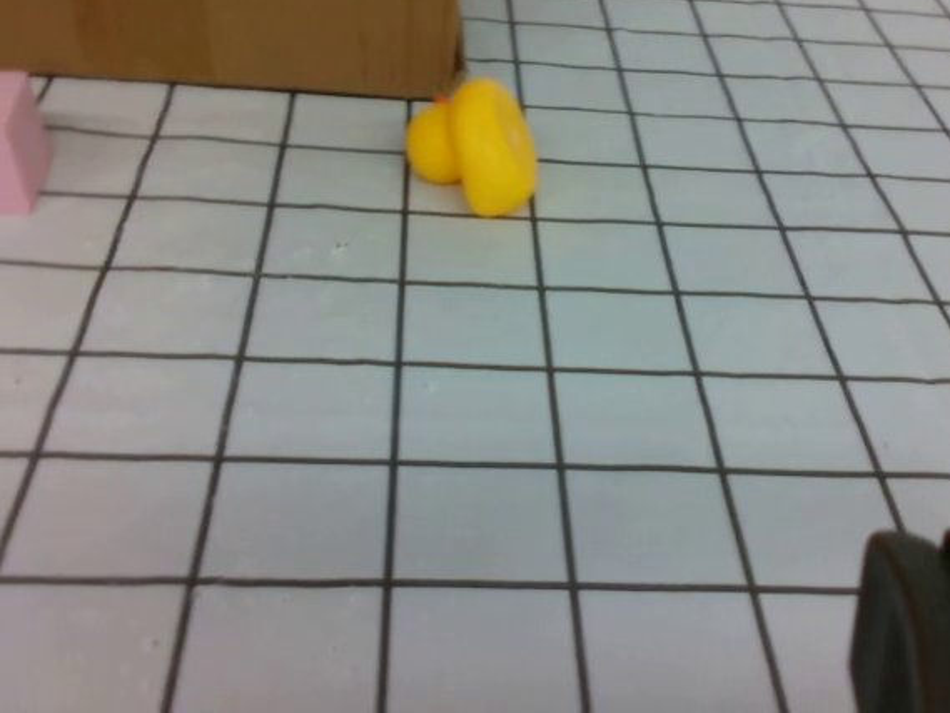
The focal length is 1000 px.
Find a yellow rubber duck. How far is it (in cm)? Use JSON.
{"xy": [469, 137], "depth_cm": 34.9}
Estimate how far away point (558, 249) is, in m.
0.359
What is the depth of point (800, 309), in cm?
35.1
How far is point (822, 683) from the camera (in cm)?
24.9
